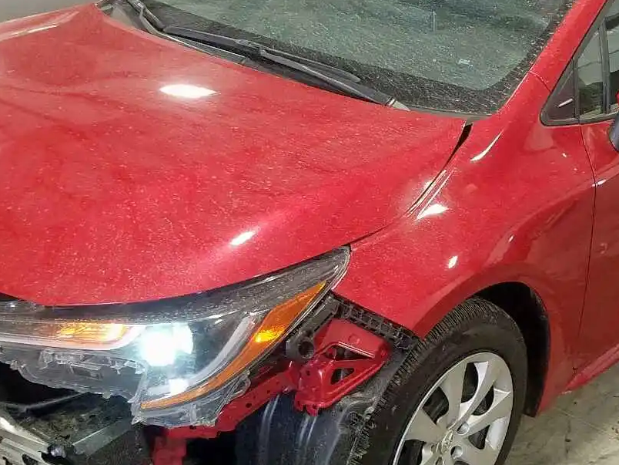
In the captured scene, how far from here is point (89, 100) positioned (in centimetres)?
202

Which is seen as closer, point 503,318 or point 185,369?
point 185,369

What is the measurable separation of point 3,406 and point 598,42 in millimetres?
1476

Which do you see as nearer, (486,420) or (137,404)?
(137,404)

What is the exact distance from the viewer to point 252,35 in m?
2.32

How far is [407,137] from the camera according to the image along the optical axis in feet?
6.15

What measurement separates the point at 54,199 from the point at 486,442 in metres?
1.08

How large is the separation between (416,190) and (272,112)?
378 millimetres

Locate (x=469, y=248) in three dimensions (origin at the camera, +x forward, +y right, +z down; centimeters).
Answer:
(178, 31, 3)

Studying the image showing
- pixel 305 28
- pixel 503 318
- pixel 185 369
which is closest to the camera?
pixel 185 369

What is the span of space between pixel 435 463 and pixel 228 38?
43.9 inches

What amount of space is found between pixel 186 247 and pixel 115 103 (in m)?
0.53

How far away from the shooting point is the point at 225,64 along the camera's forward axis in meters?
2.20

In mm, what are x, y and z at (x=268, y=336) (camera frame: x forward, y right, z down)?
(1596, -68, 175)

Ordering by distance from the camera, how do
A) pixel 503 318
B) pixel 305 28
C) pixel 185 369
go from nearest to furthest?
pixel 185 369 → pixel 503 318 → pixel 305 28

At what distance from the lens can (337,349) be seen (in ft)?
5.52

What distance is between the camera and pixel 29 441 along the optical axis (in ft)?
5.39

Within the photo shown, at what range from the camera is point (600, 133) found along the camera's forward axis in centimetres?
208

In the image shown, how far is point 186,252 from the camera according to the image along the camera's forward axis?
1596 millimetres

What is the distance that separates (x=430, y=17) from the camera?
89.3 inches

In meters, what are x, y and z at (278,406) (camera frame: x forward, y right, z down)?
(1.77, -0.06, 0.32)

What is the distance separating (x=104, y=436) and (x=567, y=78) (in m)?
1.22
